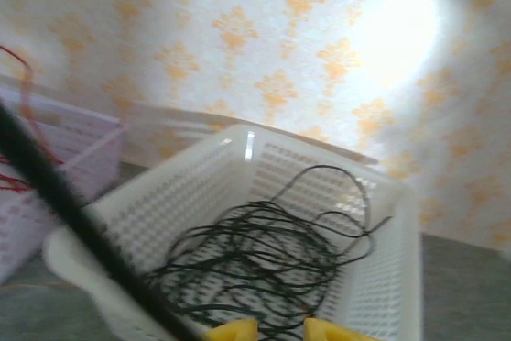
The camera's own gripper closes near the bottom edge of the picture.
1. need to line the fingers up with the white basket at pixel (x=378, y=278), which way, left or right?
right
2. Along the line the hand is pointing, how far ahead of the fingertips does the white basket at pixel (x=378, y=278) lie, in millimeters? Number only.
225
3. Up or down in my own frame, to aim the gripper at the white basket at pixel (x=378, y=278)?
down
